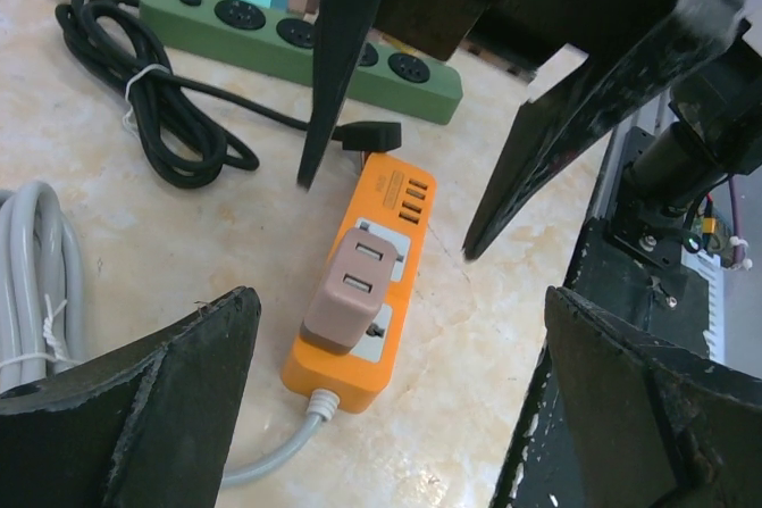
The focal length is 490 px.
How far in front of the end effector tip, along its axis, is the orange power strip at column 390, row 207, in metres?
0.124 m
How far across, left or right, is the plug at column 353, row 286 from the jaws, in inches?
0.7 in to the left
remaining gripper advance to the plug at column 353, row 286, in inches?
1.3 in
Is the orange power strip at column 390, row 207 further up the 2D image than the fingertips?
yes
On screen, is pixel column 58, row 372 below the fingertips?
yes
